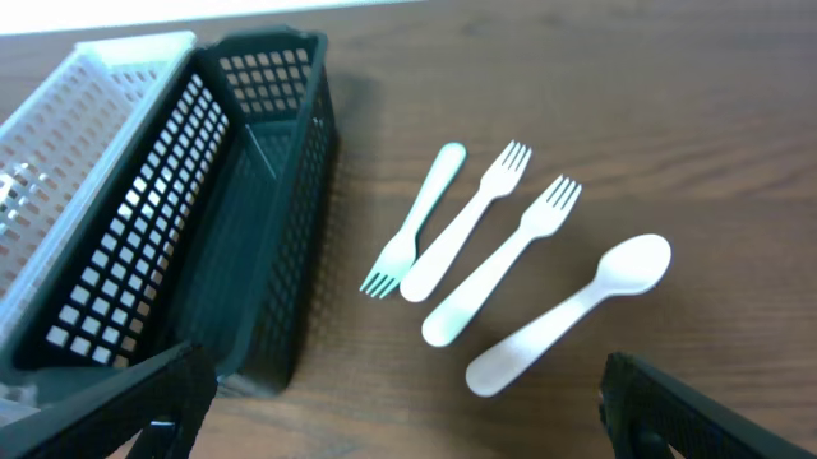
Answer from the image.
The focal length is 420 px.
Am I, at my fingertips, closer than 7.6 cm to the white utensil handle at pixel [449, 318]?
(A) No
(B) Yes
A

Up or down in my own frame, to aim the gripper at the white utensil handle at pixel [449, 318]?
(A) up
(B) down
B

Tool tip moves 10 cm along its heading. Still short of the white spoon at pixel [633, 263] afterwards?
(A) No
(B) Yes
B

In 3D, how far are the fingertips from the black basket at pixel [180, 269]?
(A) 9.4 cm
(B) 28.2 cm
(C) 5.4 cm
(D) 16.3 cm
B

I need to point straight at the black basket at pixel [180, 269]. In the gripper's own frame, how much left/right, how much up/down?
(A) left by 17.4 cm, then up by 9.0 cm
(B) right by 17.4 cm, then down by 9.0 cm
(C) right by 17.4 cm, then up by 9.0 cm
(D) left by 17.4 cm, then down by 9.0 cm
D

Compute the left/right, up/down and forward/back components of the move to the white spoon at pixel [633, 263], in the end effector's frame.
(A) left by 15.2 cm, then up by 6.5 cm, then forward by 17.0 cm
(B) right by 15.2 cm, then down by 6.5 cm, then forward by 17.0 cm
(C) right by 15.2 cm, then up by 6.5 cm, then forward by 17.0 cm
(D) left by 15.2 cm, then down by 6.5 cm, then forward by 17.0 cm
B

